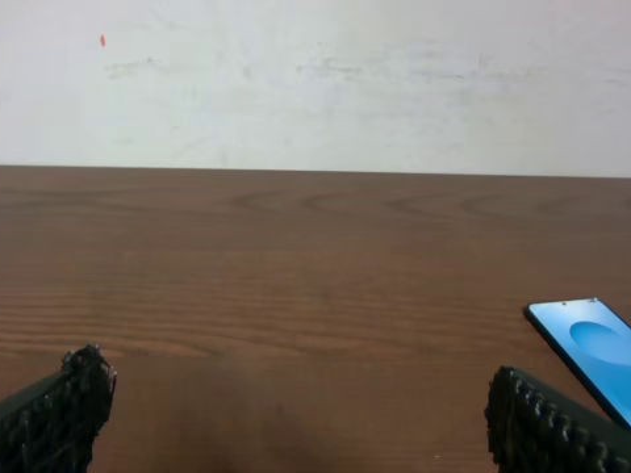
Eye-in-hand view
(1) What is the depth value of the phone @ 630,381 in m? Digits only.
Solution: 0.313
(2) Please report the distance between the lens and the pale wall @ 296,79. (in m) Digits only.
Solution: 0.556
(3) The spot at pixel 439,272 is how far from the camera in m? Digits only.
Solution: 0.428
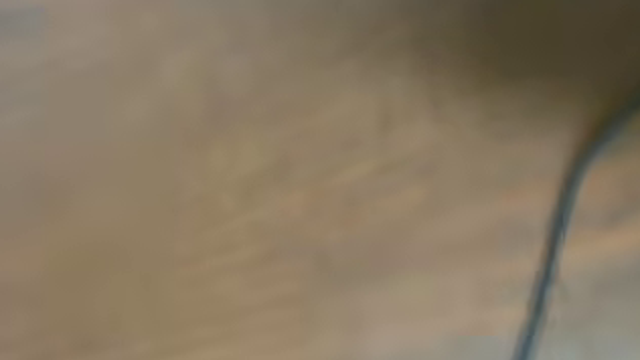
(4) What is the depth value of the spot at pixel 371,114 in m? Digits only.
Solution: 0.292
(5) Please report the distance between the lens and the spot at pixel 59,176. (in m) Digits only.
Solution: 0.352
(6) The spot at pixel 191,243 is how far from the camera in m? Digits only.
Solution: 0.317
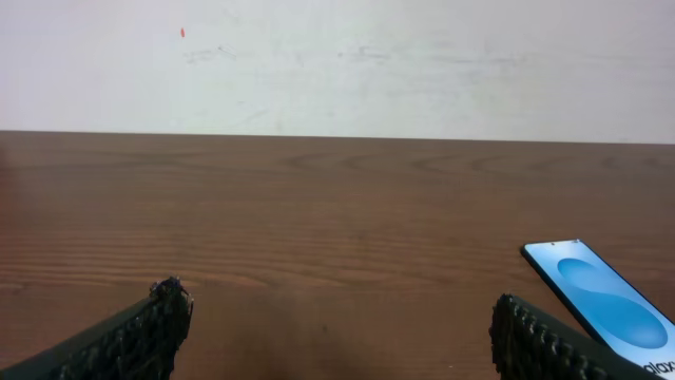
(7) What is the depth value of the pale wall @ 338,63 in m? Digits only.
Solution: 0.557
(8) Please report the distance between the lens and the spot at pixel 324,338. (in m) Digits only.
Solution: 0.276
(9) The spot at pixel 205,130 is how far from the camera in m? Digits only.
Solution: 0.604
